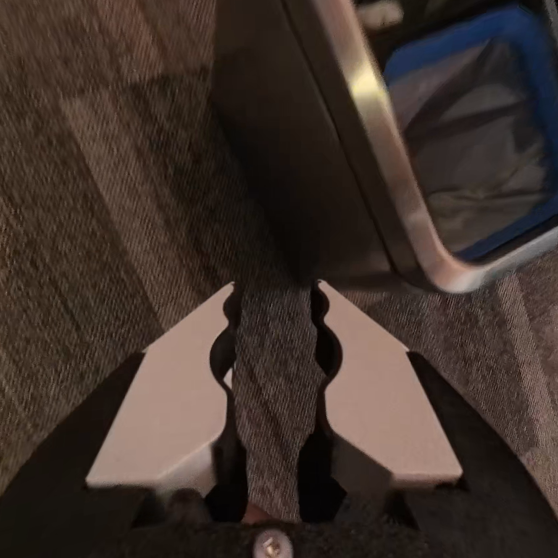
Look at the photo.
Input: Please verify whether the lens is less than 15 inches from pixel (x=82, y=379).
Output: No
Input: Assess if pixel (x=276, y=105) is at a larger distance from the camera than pixel (x=311, y=50).
Output: Yes
Input: Looking at this photo, what's the depth of pixel (x=309, y=38)? In inches, please.
Output: 11.7 inches
Input: Which sits further from the lens, pixel (x=495, y=114) or pixel (x=457, y=19)?
Output: Pixel (x=495, y=114)
Input: Tell me the distance between pixel (x=82, y=379) and pixel (x=311, y=50). In inches, please.
Output: 22.3 inches
Input: What is the distance between the camera and pixel (x=65, y=321)? In inches, please.
Output: 21.9 inches
Input: Distance between pixel (x=309, y=38) and pixel (x=495, y=114) please
In inches, please.
Output: 8.8 inches
